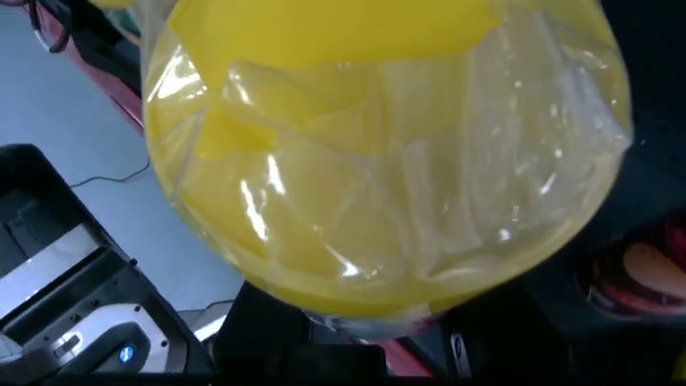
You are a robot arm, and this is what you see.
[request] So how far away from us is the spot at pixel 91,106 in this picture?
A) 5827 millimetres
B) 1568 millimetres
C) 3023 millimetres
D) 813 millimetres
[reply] B
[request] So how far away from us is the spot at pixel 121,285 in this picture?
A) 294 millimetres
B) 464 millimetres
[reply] B
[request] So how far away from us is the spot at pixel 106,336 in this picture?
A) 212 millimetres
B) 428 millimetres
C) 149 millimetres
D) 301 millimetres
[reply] B
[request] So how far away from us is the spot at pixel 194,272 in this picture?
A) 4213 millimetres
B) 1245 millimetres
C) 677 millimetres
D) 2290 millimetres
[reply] B
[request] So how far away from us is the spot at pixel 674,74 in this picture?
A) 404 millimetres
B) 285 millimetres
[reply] B
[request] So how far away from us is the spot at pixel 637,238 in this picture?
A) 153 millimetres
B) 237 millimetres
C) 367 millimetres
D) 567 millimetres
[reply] B
